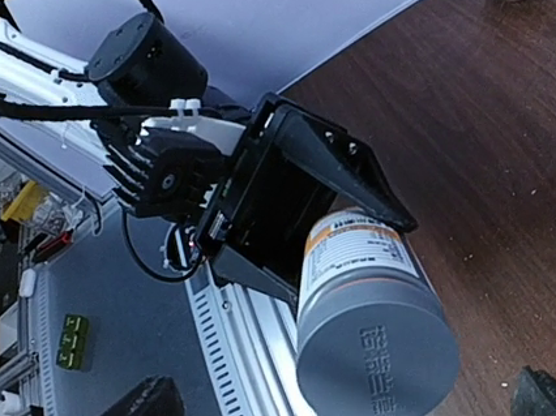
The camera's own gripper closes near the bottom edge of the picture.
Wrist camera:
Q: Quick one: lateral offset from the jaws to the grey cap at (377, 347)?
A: Right: 1.0 cm
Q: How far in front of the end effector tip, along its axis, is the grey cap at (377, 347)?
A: 2.8 cm
